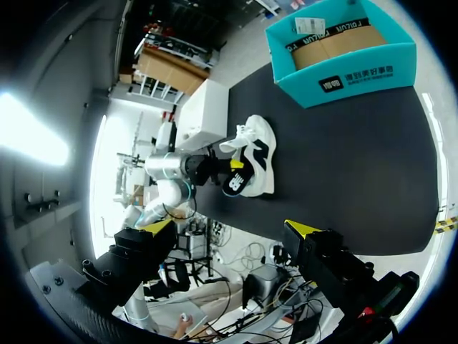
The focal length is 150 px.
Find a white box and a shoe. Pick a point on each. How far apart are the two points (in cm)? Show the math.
White box: pixel (202, 118), depth ≈ 64.6 cm
Shoe: pixel (255, 136), depth ≈ 48.0 cm
Offset in the image plane ≈ 23.6 cm
Depth offset = 64.6 - 48.0 = 16.6 cm
Total distance = √(offset in the image plane² + depth offset²) = √(23.6² + 16.6²) = 28.9 cm
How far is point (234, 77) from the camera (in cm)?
223.2
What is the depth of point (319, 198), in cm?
34.6
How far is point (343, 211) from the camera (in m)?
0.29
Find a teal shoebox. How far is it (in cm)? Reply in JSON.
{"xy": [336, 62], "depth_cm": 19.3}
